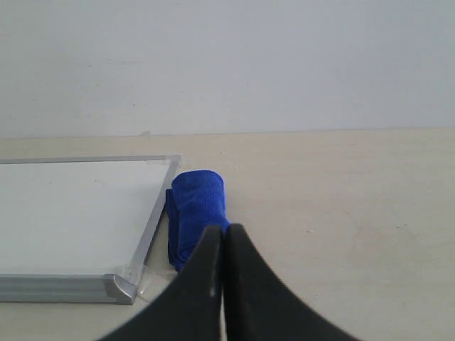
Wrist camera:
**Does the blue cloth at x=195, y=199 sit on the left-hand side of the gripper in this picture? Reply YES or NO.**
YES.

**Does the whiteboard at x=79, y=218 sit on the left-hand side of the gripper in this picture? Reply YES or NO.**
YES.

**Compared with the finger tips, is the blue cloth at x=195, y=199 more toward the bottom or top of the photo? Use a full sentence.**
The blue cloth at x=195, y=199 is closer to the top edge than the finger tips.

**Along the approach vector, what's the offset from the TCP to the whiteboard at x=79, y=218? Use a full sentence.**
In the gripper's forward direction, the gap from the tips to the whiteboard at x=79, y=218 measures 29.7 cm.

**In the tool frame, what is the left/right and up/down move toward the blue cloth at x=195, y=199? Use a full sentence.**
The gripper should go 3.2 cm to the left and 11.1 cm down.

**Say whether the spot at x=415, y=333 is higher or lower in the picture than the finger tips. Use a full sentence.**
The spot at x=415, y=333 is lower in the picture.

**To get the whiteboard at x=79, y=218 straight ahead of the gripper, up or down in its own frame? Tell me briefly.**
Move down.

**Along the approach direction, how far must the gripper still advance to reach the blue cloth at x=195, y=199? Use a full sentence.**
Projected onto the approach axis, the distance from the fingertips to the blue cloth at x=195, y=199 comes to 25.2 cm.

